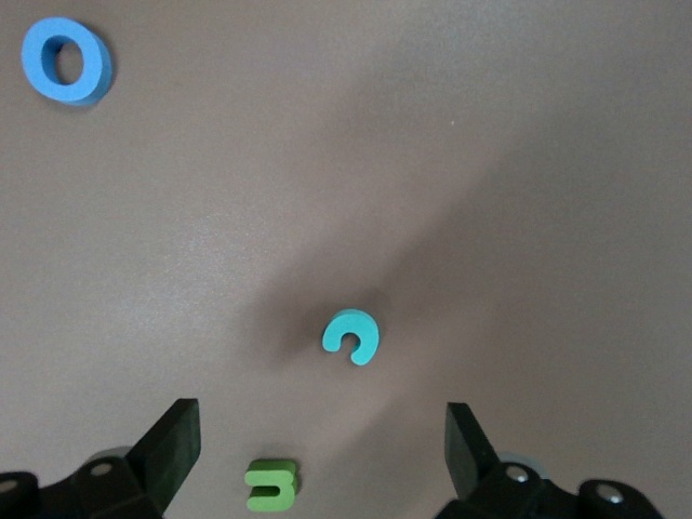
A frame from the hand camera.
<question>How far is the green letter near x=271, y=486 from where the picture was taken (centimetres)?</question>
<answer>21.1 cm</answer>
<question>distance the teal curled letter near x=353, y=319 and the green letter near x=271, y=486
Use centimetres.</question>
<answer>10.0 cm</answer>
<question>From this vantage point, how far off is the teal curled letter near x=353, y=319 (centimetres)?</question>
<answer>18.6 cm</answer>
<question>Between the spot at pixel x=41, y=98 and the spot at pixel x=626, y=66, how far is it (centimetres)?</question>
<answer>24.8 cm</answer>
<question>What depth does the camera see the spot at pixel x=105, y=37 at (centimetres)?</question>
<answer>17.3 cm</answer>
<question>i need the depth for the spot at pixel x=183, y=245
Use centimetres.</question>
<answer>18.8 cm</answer>
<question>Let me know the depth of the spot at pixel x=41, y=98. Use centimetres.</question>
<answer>17.7 cm</answer>
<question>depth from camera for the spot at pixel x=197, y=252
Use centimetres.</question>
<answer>18.8 cm</answer>
